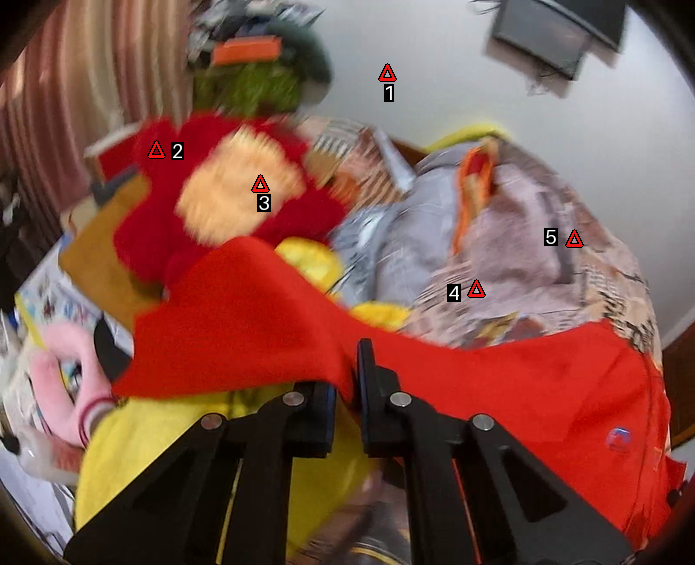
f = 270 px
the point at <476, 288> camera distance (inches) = 13.0
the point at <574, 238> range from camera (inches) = 13.6
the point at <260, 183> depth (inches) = 10.2
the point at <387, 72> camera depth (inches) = 37.6
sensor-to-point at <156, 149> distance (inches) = 8.5
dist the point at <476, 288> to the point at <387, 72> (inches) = 45.6
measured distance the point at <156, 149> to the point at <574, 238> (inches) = 25.5
